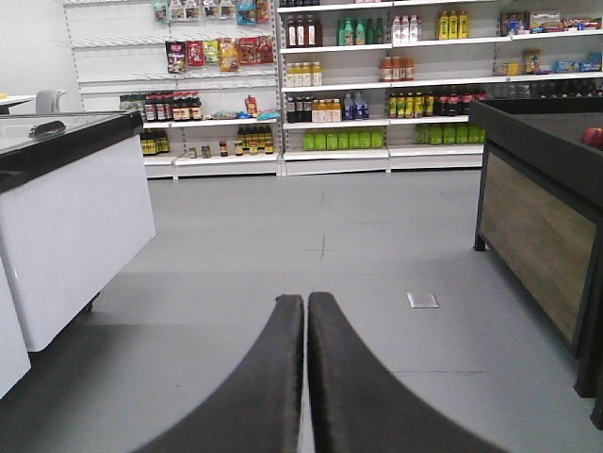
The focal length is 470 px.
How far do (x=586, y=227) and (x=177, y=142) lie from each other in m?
3.63

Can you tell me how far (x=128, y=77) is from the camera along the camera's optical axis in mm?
4184

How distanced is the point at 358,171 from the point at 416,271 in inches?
72.21

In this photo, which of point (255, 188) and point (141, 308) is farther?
point (255, 188)

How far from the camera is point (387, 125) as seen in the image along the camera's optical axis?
412.4 centimetres

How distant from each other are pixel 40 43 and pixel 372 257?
359.4 cm

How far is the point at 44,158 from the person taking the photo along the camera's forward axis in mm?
1228

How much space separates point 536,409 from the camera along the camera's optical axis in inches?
54.40

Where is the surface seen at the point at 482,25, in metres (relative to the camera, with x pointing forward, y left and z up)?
(3.853, -1.513, 1.531)

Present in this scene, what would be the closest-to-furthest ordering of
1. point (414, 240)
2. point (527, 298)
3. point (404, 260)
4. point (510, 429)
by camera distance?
point (510, 429) → point (527, 298) → point (404, 260) → point (414, 240)

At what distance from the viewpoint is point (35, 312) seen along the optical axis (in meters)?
1.21

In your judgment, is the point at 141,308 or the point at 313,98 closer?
the point at 141,308

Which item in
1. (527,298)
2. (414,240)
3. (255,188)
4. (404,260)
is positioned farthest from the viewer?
(255,188)

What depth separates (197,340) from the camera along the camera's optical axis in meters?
1.80

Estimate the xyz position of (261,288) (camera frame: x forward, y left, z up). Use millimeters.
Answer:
(2158, 171, -355)

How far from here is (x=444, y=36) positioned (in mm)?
3741

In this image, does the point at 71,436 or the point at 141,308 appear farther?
the point at 141,308

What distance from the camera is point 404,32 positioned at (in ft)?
12.22

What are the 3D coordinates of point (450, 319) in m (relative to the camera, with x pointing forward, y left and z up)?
(1.842, -0.599, -0.424)

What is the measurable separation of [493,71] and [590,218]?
10.005ft

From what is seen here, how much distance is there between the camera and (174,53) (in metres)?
4.08

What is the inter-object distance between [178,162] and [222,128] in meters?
0.52

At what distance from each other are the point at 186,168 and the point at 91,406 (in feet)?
9.05
